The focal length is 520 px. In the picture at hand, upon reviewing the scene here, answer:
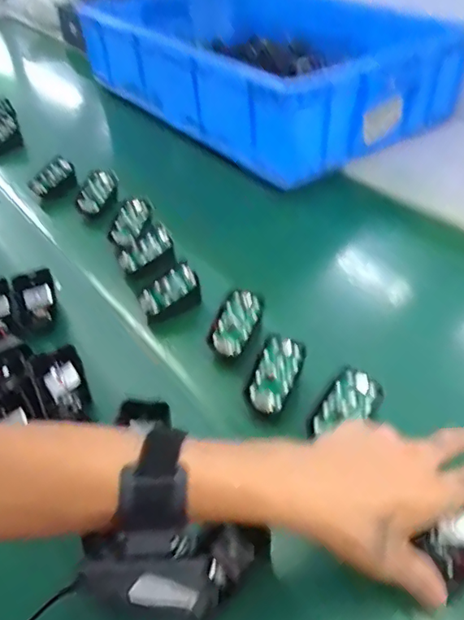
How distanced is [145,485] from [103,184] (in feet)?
1.859

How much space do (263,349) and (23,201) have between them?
731 millimetres

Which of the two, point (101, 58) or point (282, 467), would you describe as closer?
point (282, 467)

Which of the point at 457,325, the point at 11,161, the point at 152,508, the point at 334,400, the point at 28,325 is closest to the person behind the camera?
the point at 152,508

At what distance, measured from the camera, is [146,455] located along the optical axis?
0.281 m

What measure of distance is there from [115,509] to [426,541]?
225 mm

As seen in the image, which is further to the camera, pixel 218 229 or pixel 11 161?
pixel 11 161

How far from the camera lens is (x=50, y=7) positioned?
5.369 feet

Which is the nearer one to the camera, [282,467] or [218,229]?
[282,467]

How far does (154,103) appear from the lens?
94.3 centimetres

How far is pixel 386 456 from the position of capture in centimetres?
33.1

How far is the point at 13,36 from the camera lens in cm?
153.0

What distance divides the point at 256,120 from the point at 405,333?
2.018 ft

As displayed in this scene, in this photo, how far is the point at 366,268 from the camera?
1028 mm

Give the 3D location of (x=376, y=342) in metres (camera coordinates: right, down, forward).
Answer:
(0.313, 0.071, 1.132)

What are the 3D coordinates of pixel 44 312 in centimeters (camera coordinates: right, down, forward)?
(-20.3, 0.2, 56.8)

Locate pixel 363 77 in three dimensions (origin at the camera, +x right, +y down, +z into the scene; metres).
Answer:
(0.183, -0.323, 0.723)

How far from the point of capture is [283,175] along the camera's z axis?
0.756 meters

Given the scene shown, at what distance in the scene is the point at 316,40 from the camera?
1031 mm

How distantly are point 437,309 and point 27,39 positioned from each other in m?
1.410

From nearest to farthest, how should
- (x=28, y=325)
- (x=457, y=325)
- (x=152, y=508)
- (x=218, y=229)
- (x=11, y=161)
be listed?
(x=152, y=508) < (x=28, y=325) < (x=218, y=229) < (x=11, y=161) < (x=457, y=325)

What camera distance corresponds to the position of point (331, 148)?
0.738 m

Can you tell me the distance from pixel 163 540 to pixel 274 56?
3.370 feet
